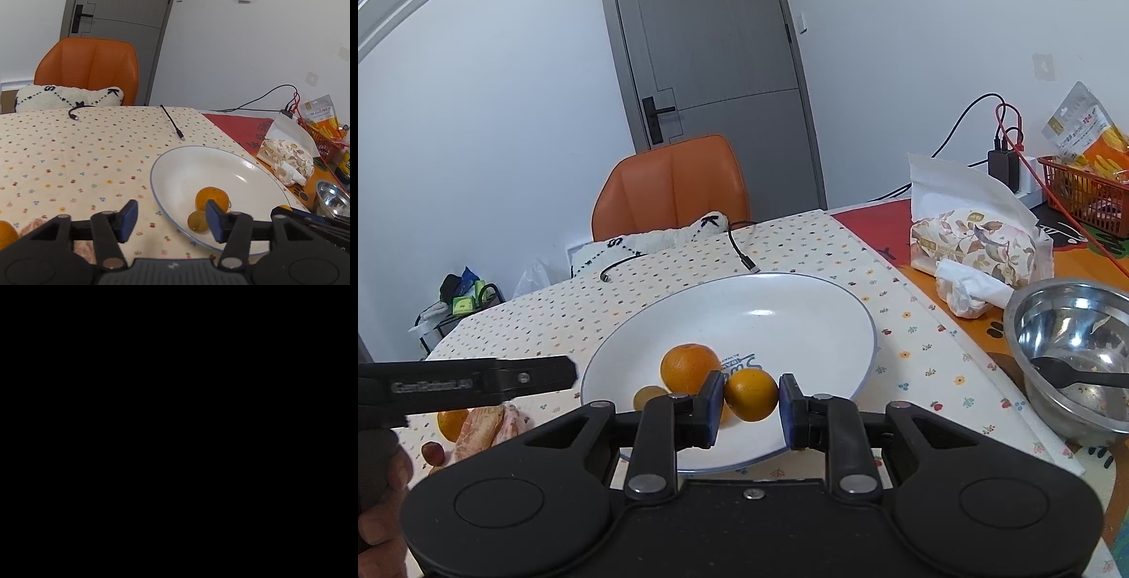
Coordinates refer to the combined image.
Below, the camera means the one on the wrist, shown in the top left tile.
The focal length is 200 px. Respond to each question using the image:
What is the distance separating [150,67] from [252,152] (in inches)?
60.43

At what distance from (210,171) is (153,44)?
1.641 meters

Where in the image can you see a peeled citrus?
(36, 223)

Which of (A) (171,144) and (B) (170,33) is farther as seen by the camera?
(B) (170,33)

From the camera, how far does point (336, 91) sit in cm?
60.9

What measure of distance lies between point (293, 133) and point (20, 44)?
173.6 cm

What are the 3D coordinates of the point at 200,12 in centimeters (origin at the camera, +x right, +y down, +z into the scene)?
(18.0, -94.5, 124.1)

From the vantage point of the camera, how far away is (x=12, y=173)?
0.222 m

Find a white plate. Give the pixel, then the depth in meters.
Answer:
(188, 165), 0.319 meters

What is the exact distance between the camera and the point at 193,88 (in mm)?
1386

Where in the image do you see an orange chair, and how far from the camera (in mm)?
(88,69), 812 mm

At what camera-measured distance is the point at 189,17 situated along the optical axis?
1.344m

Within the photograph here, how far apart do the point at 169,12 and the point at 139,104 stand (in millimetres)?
929

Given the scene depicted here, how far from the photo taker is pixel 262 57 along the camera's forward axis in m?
0.907

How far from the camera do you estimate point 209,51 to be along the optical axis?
122.2cm

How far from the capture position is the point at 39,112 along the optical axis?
1.307 feet

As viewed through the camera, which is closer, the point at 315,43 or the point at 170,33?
the point at 315,43

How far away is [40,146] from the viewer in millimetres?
295

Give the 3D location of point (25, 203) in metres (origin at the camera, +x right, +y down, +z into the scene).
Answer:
(-0.185, 0.072, 0.192)

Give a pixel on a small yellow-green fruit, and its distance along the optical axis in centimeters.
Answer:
(197, 220), 21.4 centimeters

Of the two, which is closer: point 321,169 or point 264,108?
point 321,169
